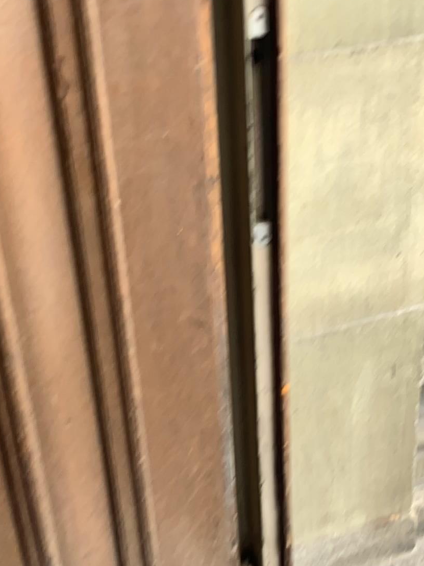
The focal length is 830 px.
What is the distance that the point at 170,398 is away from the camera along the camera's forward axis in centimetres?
124

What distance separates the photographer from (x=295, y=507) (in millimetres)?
1718

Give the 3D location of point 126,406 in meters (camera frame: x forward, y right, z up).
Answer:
(1.21, -0.13, -0.18)

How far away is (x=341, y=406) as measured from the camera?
1.67 meters

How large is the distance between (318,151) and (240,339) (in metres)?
0.36

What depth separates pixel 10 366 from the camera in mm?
1090

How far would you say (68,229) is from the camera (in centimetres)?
107

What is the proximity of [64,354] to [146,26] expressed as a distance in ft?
1.45

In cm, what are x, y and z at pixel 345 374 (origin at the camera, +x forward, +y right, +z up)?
(164, 26, -18)

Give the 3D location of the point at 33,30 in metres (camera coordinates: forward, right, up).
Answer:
(0.97, -0.21, 0.29)

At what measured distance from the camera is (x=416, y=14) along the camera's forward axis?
4.64ft

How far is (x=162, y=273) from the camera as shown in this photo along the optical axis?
1.16 m

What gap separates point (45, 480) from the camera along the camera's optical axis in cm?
117

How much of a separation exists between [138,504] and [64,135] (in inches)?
23.1

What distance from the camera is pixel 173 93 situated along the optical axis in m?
1.08
